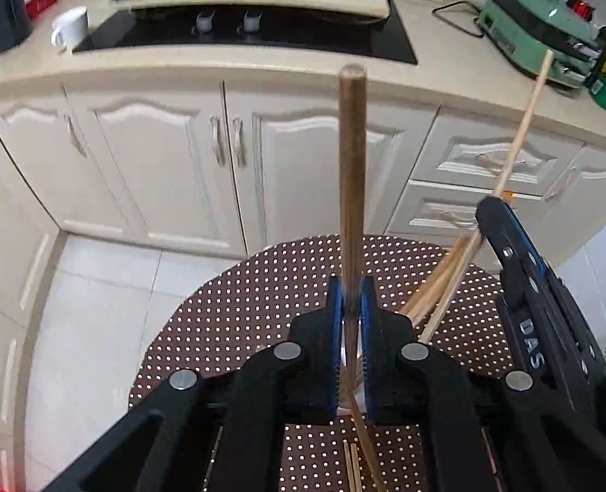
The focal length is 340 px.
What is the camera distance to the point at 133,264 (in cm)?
113.5

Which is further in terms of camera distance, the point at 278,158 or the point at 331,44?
the point at 278,158

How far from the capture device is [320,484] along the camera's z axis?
11.23 inches

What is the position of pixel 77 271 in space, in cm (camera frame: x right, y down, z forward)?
(-88.3, 12.9, 109.3)

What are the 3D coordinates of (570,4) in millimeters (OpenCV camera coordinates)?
(771, -700, 551)

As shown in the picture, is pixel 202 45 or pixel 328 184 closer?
pixel 202 45

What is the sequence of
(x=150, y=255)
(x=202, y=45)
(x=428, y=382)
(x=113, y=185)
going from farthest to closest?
(x=150, y=255), (x=113, y=185), (x=202, y=45), (x=428, y=382)

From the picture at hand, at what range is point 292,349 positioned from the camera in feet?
0.27

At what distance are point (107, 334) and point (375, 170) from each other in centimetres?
101.6

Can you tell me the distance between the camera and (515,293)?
0.11 metres

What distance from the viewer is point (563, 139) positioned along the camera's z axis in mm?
544

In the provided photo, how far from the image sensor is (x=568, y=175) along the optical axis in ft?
2.09

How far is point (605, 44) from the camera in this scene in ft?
1.61

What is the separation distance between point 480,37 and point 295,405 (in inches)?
36.49

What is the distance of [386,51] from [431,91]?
126 mm

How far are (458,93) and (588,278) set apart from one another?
0.95 metres

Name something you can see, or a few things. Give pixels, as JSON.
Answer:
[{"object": "dark chopstick", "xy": [351, 171]}]

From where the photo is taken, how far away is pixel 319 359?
0.08m
